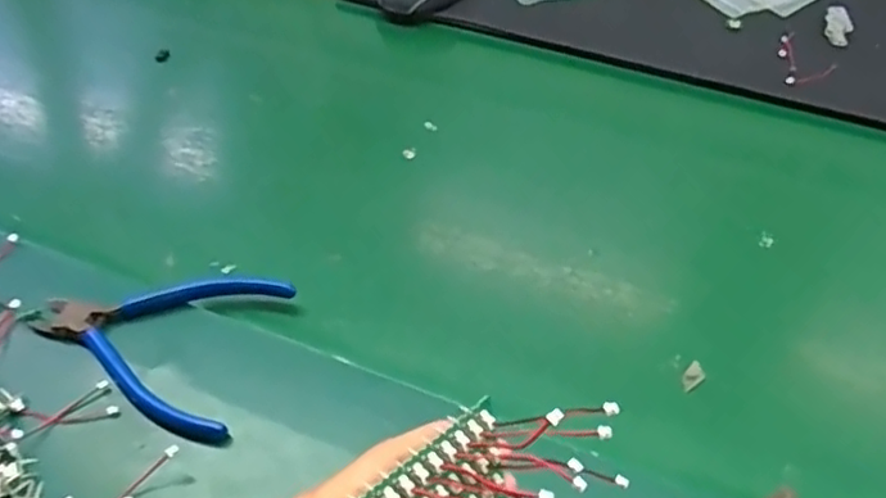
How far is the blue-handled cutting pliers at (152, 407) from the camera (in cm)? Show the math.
Edge pixels: (28, 323), (294, 288)
Real size across the line of sight ≈ 15.2 cm
Size in pixels = sqrt((294 - 28)^2 + (323 - 288)^2) = 268 px
Focal length ≈ 740 px
Distance from the camera = focal length * real size / size in pixels = 740 * 15.2 / 268 = 42.0 cm
